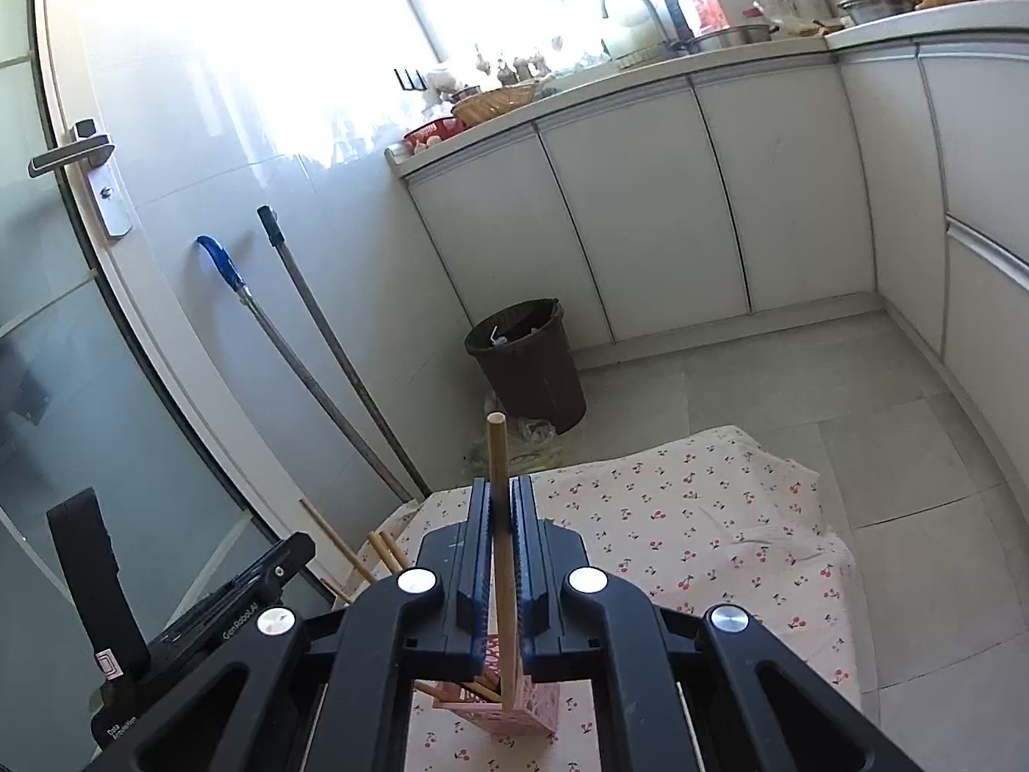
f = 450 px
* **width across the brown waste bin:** 8.4 in.
